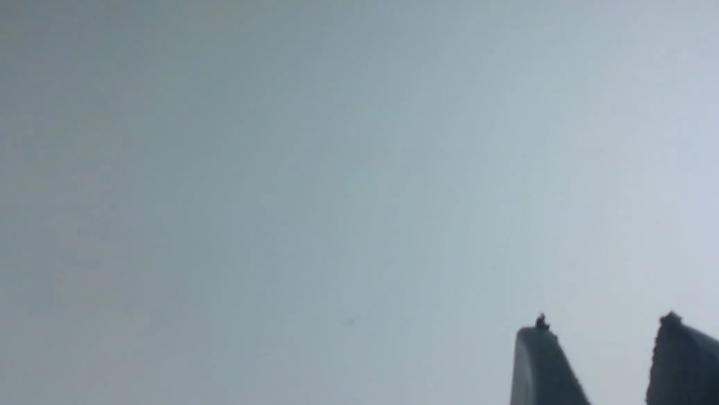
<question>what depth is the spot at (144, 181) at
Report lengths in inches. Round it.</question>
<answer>26 inches</answer>
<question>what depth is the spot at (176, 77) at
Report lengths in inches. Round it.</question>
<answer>26 inches</answer>
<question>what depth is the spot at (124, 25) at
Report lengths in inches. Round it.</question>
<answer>26 inches</answer>
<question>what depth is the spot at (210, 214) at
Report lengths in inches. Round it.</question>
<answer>26 inches</answer>
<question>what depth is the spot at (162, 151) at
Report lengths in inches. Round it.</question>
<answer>26 inches</answer>
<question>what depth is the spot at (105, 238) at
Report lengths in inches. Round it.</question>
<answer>26 inches</answer>
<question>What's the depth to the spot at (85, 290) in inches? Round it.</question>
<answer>26 inches</answer>
